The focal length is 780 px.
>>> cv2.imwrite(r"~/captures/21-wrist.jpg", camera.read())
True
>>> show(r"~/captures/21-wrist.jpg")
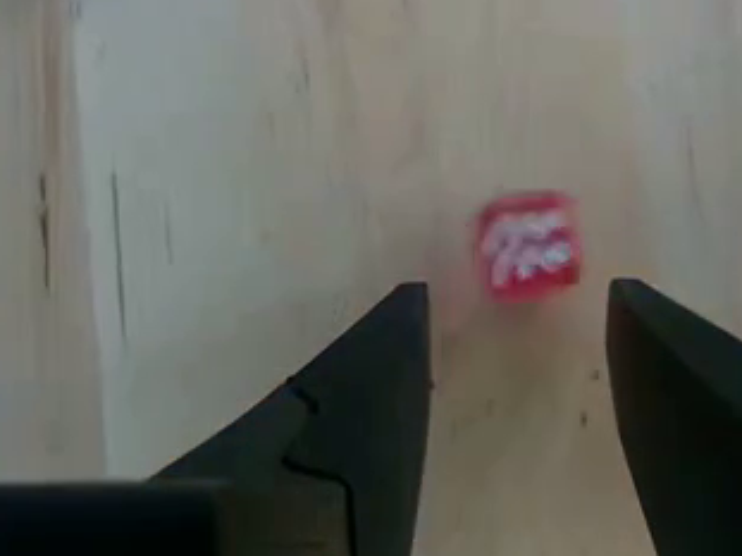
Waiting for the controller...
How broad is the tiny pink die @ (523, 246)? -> approx. 1.6 cm
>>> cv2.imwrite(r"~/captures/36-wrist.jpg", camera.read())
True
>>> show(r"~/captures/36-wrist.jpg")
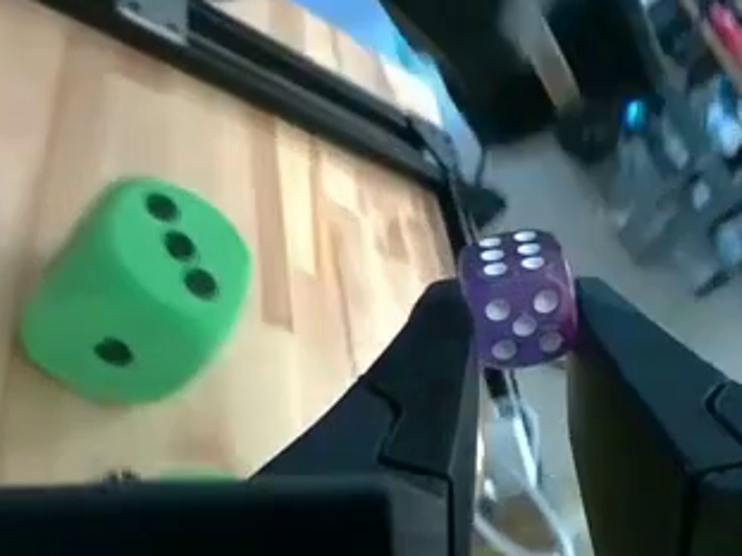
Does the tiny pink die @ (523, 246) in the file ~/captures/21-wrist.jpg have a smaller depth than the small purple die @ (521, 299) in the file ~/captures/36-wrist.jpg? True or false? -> false
